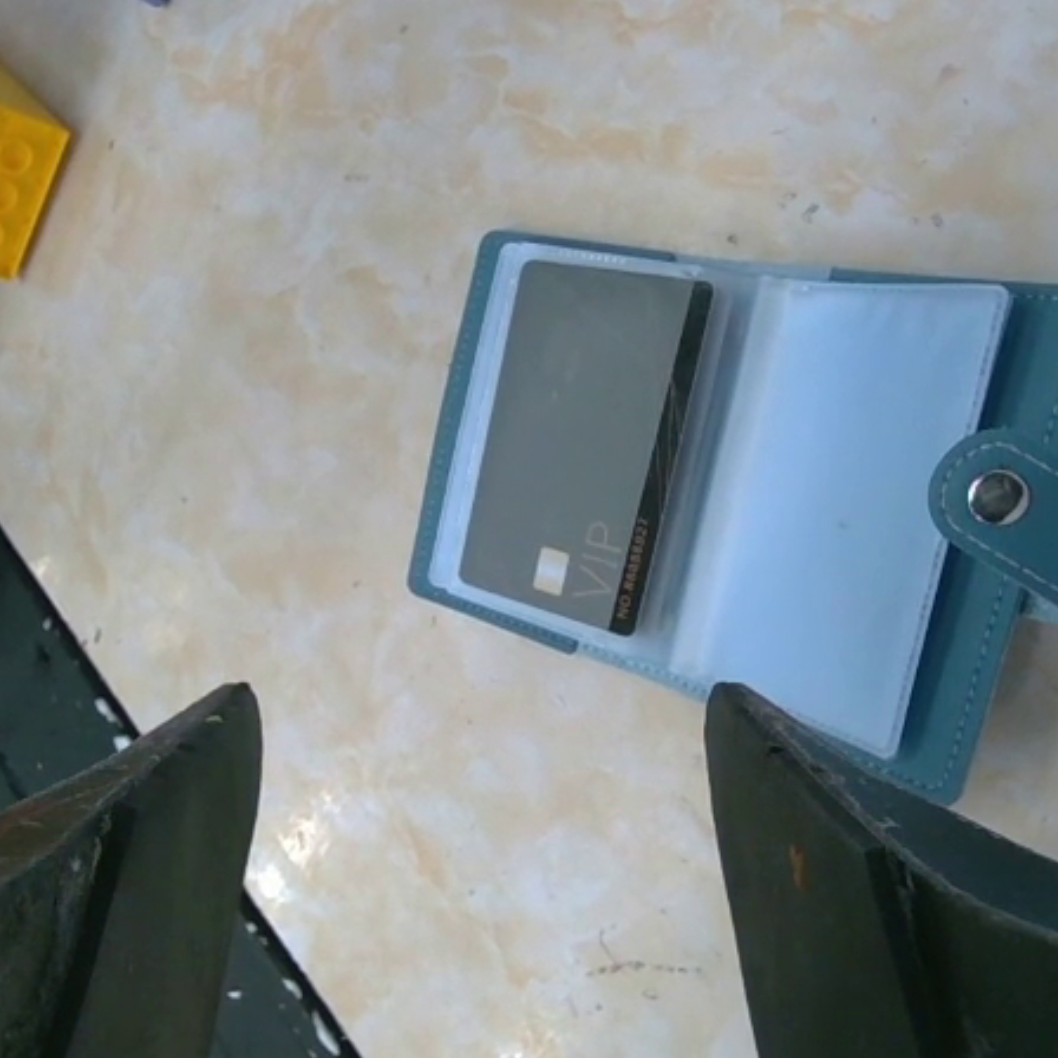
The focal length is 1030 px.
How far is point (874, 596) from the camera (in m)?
0.207
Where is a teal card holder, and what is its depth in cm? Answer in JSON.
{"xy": [1035, 523], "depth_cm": 17.3}
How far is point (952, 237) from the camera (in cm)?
22.0
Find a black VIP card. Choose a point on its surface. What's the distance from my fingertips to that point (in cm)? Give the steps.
Where the fingertips would meet: pixel (483, 705), depth ≈ 14.9 cm
Black VIP card: pixel (603, 338), depth ≈ 25.0 cm
Ahead = object depth − fingertip depth = 25.0 − 14.9 = 10.1 cm
Right of the fingertips ≈ 2.7 cm
Down from the fingertips ≈ -7.6 cm
Total distance = √(ahead² + right² + down²) = √(10.1² + 2.7² + (-7.6)²) = 12.9 cm
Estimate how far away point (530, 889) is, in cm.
27.7
